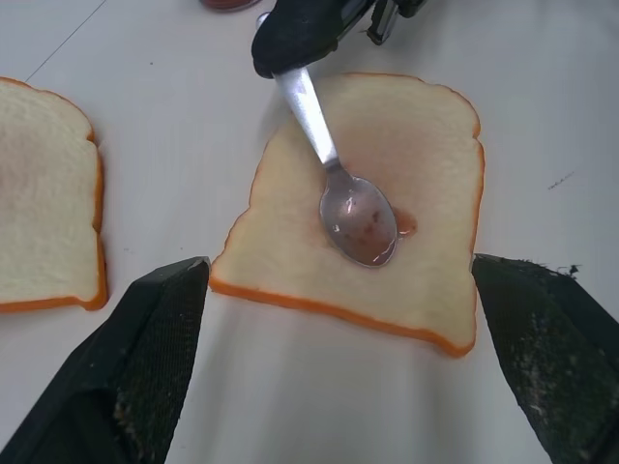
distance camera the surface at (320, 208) approx. 17.0 cm
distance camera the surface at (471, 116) approx. 18.8 cm
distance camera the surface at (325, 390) approx. 14.7 cm
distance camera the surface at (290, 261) approx. 16.9 cm
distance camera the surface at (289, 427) approx. 14.2 cm
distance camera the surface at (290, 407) approx. 14.5 cm
